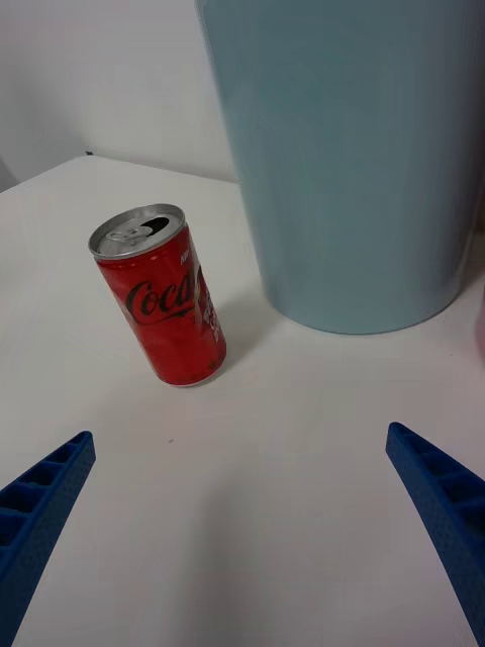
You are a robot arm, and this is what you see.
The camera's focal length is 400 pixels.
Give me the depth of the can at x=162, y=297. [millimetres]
208
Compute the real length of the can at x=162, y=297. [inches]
4.4
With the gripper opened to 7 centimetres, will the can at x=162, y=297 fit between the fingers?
yes
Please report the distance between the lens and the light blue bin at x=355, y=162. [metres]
0.183
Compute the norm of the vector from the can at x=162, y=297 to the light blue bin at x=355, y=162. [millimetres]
115
